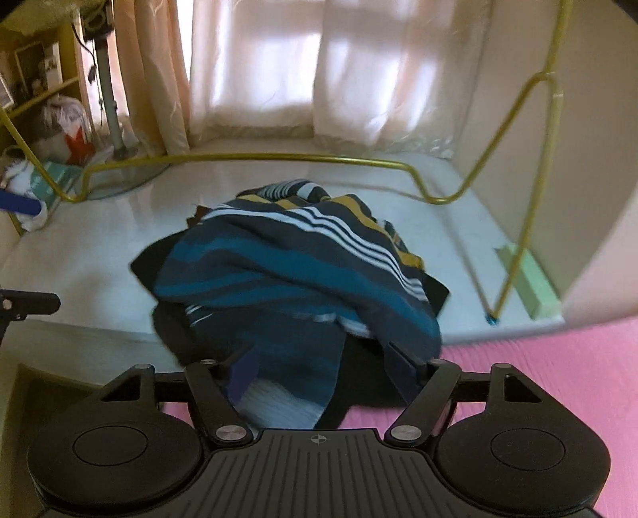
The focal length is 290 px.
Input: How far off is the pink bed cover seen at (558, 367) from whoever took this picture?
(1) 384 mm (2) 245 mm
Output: 1
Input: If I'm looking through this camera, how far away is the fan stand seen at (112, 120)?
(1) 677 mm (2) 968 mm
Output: 1
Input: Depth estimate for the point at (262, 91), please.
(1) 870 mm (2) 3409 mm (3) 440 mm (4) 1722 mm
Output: 1
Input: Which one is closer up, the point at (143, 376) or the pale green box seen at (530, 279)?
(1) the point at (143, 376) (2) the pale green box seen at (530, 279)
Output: 1
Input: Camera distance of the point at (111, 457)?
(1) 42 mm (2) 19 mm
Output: 1
